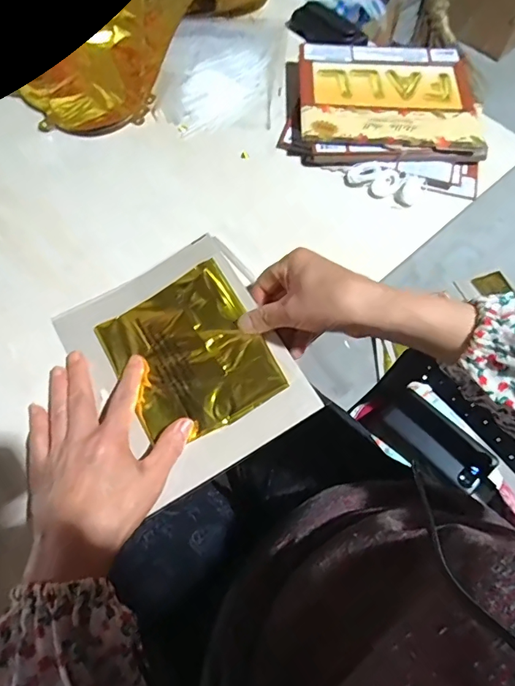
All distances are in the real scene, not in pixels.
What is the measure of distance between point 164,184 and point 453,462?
51.5 centimetres

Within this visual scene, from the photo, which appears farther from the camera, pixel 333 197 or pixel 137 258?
pixel 333 197

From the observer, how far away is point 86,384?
0.355 metres

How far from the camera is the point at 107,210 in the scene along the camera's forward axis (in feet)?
1.468

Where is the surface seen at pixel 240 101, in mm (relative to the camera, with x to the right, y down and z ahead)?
(-20, -282, 507)

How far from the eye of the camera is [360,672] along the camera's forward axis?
24.0 centimetres

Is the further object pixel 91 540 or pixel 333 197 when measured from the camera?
pixel 333 197

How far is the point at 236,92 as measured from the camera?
1.657 ft

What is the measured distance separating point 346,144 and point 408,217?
103mm

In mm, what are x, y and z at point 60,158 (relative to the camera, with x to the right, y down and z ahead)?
(-215, -201, 474)

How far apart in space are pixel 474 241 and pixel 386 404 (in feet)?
3.026

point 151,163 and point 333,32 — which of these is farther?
point 333,32

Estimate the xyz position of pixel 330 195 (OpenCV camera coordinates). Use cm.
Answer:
(7.9, -15.9, 46.7)

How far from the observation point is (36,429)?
34.5 cm

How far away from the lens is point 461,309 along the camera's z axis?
0.311 metres

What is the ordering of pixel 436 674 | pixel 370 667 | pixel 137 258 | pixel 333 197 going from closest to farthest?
pixel 436 674, pixel 370 667, pixel 137 258, pixel 333 197

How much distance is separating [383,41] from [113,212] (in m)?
1.105

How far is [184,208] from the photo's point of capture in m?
0.454

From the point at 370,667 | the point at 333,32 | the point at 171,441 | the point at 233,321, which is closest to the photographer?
the point at 370,667

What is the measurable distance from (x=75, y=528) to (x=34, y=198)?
342 millimetres

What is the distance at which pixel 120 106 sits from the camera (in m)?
0.500

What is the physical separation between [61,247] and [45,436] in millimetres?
194

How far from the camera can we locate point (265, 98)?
1.698 feet
